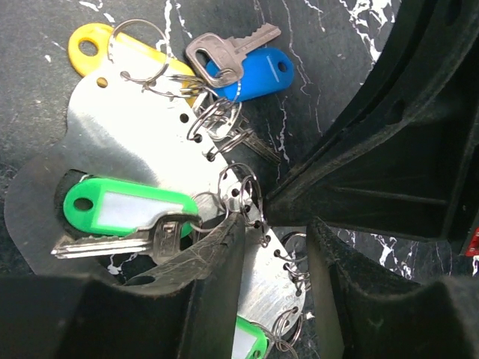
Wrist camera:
Question: Hauling the green tag at x=109, y=206 over to the plain silver key at x=226, y=51, which side of the green tag at x=109, y=206 is the leading side, left or right?
Answer: Right.

Question: Approaching the plain silver key at x=226, y=51 to sweep it apart from the green tag at x=109, y=206: come at it from the right or left, in camera terms?
Answer: Left.

